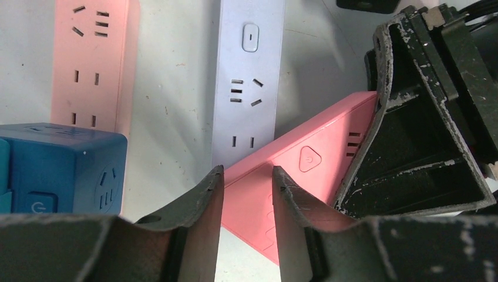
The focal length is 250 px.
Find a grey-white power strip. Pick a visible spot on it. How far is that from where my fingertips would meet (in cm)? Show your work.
Where the fingertips would meet: at (248, 173), depth ≈ 14.9 cm
Grey-white power strip: at (251, 20), depth ≈ 19.4 cm
Ahead = object depth − fingertip depth = 19.4 − 14.9 = 4.5 cm
Right of the fingertips ≈ 0.2 cm
Down from the fingertips ≈ -11.2 cm
Straight-line distance = √(ahead² + right² + down²) = √(4.5² + 0.2² + (-11.2)²) = 12.1 cm
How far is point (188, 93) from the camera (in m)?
0.197
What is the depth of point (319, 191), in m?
0.160
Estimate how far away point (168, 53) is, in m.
0.192
